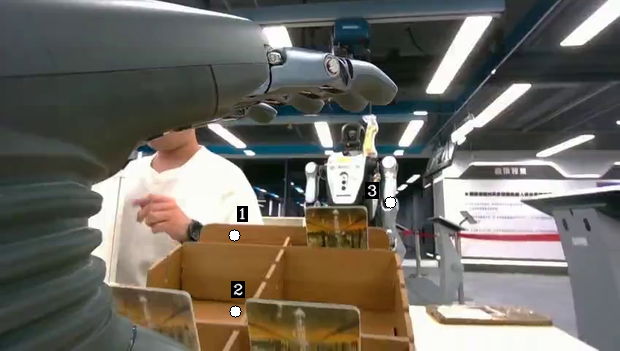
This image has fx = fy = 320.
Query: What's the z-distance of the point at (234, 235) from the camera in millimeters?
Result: 318
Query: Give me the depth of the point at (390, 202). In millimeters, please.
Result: 1967
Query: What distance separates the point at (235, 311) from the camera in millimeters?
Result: 266
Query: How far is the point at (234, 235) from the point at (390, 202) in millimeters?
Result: 1750
